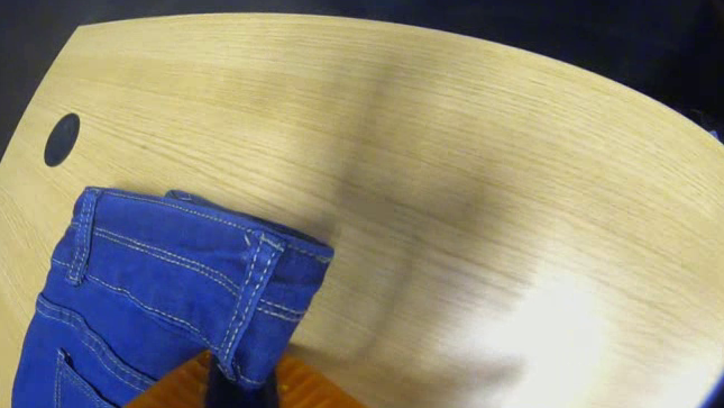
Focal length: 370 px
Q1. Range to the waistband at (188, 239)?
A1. 151 millimetres

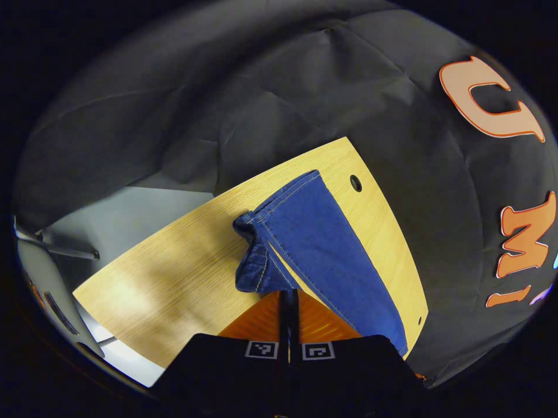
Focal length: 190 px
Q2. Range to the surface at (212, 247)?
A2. 226 millimetres

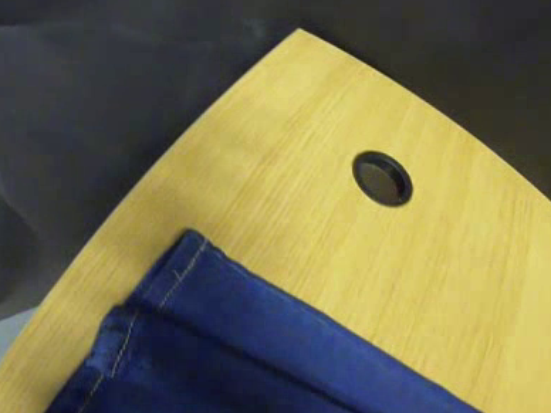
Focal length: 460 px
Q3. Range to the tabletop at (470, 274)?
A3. 353 millimetres

